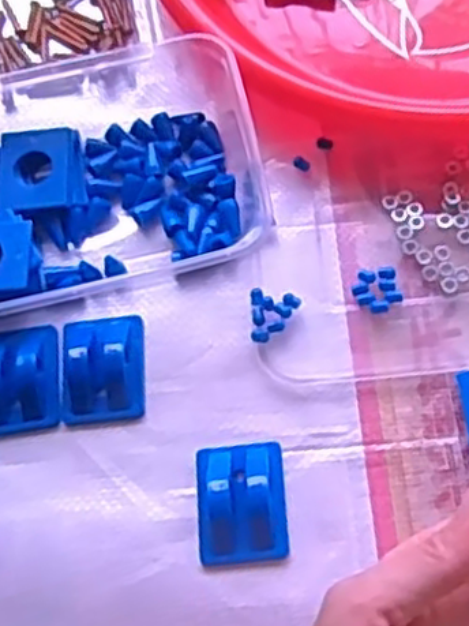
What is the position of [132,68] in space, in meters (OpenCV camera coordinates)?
(-0.050, -0.122, 0.438)

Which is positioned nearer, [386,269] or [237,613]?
[237,613]

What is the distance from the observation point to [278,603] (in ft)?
1.099

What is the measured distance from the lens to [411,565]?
273 mm

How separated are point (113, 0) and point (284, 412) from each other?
0.237 meters

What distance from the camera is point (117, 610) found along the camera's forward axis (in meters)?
0.343

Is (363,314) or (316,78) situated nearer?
(363,314)

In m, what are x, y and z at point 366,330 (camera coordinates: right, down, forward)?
(0.056, 0.007, 0.371)

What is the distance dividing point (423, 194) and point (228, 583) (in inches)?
7.16

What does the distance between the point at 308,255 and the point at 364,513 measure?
0.370 feet

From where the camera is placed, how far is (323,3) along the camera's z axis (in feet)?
1.462

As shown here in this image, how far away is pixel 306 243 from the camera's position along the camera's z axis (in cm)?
39.0

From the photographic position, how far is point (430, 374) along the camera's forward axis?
0.361m

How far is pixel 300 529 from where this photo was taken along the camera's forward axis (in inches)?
13.66

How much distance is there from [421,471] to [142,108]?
21.4cm

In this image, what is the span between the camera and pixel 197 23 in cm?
40.8

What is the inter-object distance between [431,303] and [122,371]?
0.434ft

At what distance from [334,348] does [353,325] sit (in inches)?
0.51

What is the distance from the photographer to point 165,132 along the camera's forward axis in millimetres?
414

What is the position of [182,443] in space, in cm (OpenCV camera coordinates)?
(-2.1, 5.2, 36.5)

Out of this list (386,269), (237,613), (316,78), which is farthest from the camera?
(316,78)

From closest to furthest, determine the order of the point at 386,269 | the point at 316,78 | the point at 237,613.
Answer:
the point at 237,613 → the point at 386,269 → the point at 316,78
